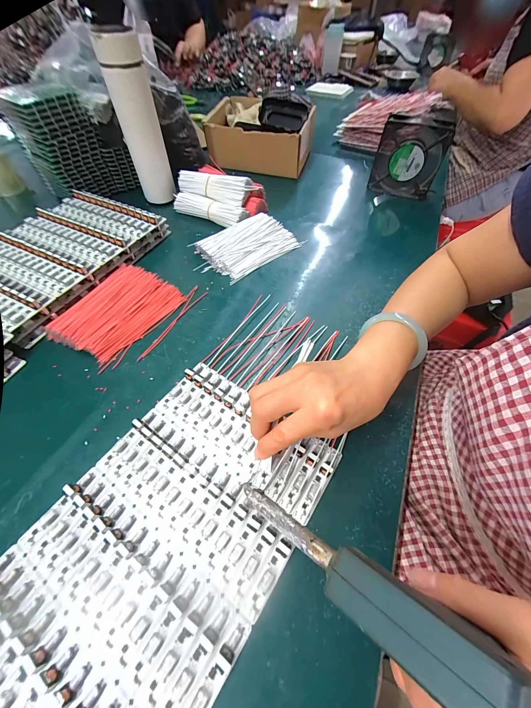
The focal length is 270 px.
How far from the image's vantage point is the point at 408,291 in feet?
1.072

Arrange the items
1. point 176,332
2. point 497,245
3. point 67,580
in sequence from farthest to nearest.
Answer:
1. point 176,332
2. point 497,245
3. point 67,580

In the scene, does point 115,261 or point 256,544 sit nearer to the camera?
point 256,544

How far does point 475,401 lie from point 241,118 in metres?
0.751

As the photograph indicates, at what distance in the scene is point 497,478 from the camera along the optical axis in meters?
0.204

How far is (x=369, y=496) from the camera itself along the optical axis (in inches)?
9.77

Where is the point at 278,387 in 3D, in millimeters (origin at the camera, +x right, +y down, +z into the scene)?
(11, 29, 226)

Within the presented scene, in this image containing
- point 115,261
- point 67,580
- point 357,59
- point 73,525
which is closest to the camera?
point 67,580

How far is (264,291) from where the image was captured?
1.322 feet

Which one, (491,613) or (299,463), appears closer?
(491,613)

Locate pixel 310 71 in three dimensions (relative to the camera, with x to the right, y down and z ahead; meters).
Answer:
(0.200, -1.261, 1.185)

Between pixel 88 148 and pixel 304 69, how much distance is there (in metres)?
1.215

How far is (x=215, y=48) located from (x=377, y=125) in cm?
79.7

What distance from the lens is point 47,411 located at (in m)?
0.291

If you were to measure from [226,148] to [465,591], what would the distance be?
75.7 centimetres

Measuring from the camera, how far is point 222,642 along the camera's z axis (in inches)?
7.50

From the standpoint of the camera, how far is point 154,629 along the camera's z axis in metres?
0.195

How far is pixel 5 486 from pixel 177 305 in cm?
26.2

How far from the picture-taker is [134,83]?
0.381 meters

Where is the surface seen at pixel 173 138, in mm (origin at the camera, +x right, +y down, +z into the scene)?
(-180, -420, 517)

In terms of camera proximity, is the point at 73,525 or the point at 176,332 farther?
the point at 176,332

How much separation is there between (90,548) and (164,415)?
0.123m

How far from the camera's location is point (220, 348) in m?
0.342
